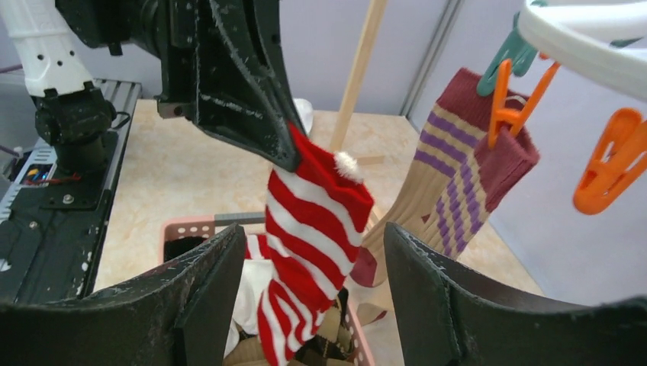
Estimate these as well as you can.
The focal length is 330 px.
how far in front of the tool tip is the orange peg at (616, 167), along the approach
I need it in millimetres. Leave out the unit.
31

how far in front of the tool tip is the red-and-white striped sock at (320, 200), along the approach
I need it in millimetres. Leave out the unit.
33

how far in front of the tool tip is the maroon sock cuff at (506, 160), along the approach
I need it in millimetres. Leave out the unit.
62

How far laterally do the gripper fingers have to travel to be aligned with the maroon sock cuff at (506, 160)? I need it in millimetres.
right by 118

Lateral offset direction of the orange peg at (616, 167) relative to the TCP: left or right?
right

